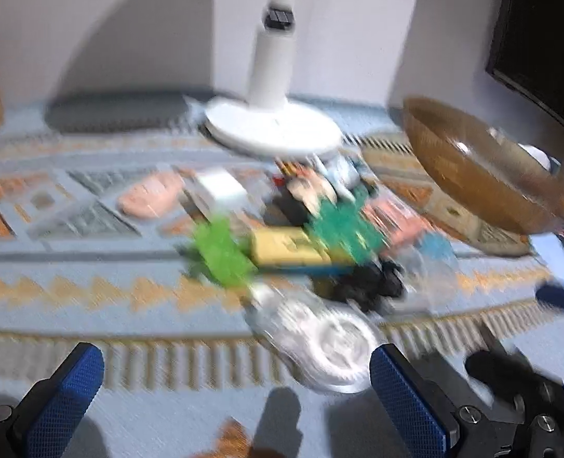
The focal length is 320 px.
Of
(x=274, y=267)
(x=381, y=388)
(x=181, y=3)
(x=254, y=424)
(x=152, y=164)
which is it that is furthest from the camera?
(x=181, y=3)

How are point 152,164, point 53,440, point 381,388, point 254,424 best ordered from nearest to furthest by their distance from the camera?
1. point 53,440
2. point 381,388
3. point 254,424
4. point 152,164

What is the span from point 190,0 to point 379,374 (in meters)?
0.432

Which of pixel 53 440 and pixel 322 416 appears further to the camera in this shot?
pixel 322 416

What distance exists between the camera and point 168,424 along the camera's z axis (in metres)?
0.116

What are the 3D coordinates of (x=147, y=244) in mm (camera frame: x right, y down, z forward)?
(-88, 9, 195)

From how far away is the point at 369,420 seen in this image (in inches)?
5.37

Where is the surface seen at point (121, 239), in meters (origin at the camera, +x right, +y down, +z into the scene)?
(-0.106, 0.006, 0.193)

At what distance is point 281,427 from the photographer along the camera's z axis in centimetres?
12.7

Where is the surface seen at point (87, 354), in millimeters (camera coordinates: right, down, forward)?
(-62, 41, 84)

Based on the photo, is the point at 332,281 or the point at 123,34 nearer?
the point at 332,281

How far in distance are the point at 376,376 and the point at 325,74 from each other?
42.6 cm

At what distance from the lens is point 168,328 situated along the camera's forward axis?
153mm

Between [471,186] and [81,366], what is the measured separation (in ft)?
1.049

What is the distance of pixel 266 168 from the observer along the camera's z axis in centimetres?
29.5

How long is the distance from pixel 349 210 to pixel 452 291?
11.2cm

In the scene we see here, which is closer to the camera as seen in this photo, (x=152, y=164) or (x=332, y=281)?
(x=332, y=281)

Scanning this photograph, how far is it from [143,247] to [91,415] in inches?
4.41

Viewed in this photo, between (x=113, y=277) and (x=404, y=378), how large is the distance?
0.533 ft

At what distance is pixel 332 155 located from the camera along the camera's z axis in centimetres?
33.8

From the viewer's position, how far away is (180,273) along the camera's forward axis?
0.182 m

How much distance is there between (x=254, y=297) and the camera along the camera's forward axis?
6.71 inches

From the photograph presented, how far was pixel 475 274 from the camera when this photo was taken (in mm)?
246
